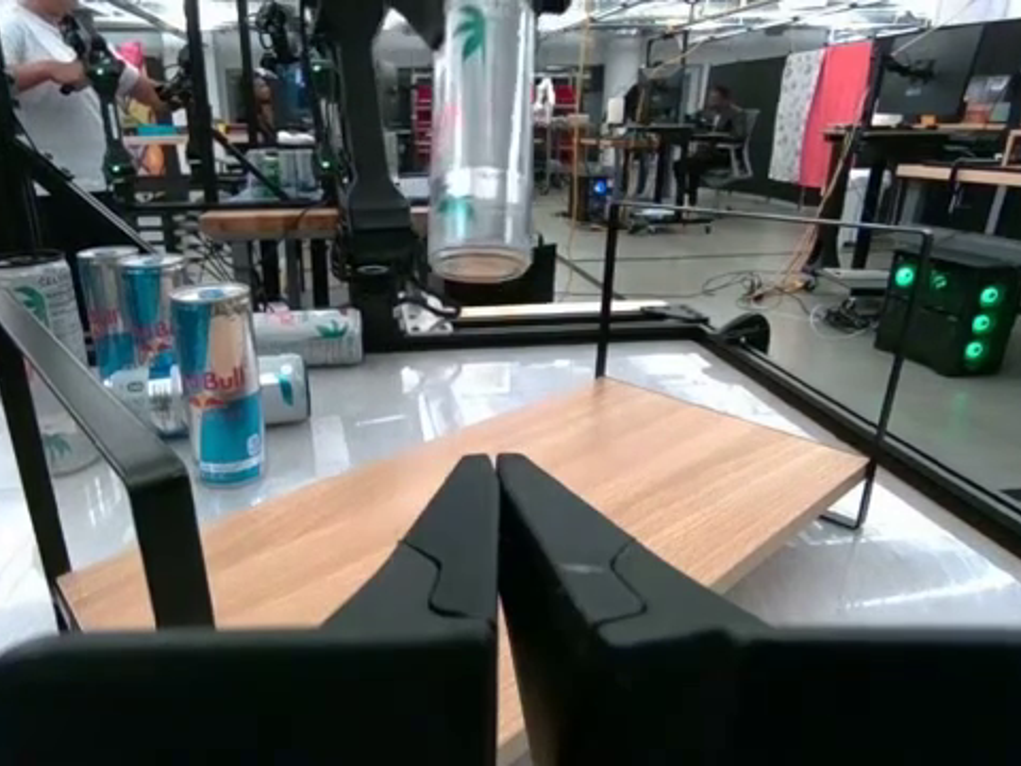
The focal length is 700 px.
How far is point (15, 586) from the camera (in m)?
0.366
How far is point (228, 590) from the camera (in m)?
0.316
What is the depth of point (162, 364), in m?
0.613
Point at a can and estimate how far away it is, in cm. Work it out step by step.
Position in the image: (211, 309)
Opposite edges: (208, 287), (234, 483)
Span in pixels = √((234 − 208)² + (483 − 287)²) = 198 px
True span ≈ 13.4 cm
Depth = focal length × true span ÷ span in pixels = 700 × 13.4 ÷ 198 = 47.4 cm
